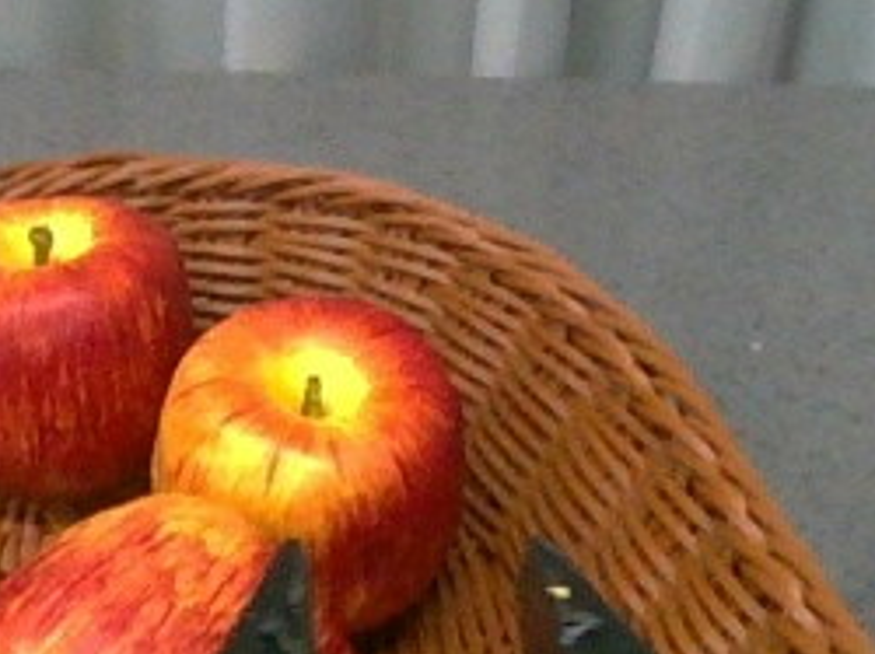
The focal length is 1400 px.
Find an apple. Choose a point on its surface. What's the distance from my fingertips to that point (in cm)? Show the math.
Where the fingertips would meet: pixel (384, 560), depth ≈ 10.2 cm
Apple: pixel (47, 313), depth ≈ 30.5 cm
Forward = object depth - fingertip depth = 30.5 - 10.2 = 20.3 cm
Right of the fingertips ≈ -5.6 cm
Down from the fingertips ≈ -1.1 cm
Straight-line distance = √(forward² + right² + down²) = √(20.3² + (-5.6)² + (-1.1)²) = 21.1 cm
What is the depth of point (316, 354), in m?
0.30
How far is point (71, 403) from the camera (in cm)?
30.8
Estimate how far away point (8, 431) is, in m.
0.31
